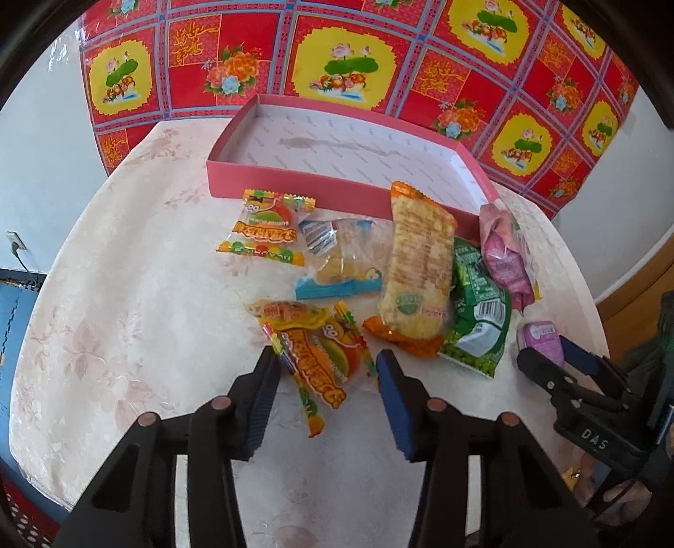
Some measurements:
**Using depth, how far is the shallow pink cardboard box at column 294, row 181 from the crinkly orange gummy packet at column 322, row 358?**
12.1 centimetres

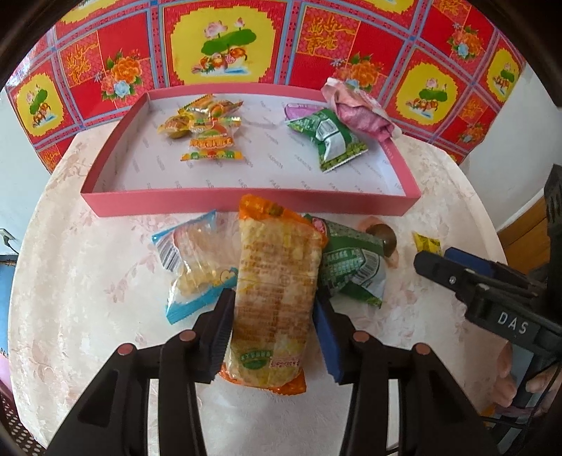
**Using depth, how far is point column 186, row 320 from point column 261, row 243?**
6.7 centimetres

